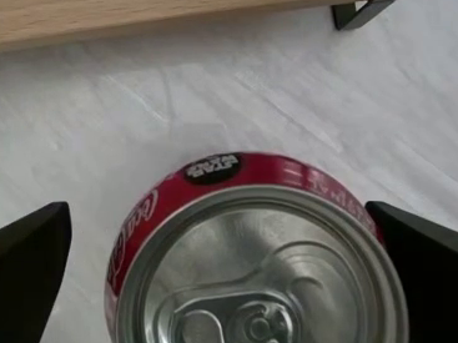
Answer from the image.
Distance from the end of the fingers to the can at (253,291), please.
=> 1.1 in
